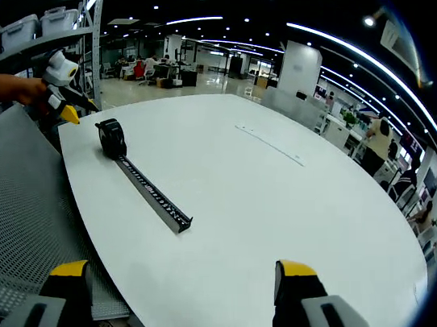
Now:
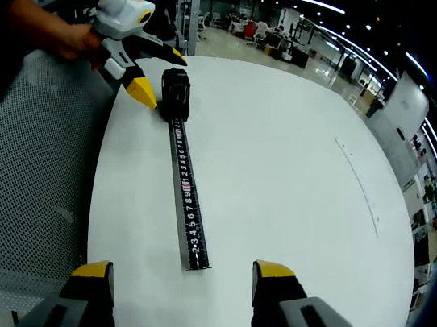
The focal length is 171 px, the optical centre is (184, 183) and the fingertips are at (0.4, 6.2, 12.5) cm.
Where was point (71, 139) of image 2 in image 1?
[44, 177]
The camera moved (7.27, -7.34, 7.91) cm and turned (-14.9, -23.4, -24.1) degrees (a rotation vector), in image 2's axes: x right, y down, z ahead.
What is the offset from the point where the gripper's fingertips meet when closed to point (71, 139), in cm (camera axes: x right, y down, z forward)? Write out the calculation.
Same point in image 1: (44, 177)
Lens distortion: too large to triangulate
Estimated depth: about 22.7 cm
Right of the camera: about -18.4 cm
Down from the camera: about -7.2 cm
Offset = (right, down, depth) - fingertips = (-18.4, -7.2, 22.7) - (0.4, 6.2, 12.5) = (-18.8, -13.4, 10.2) cm
Between the fingers? no
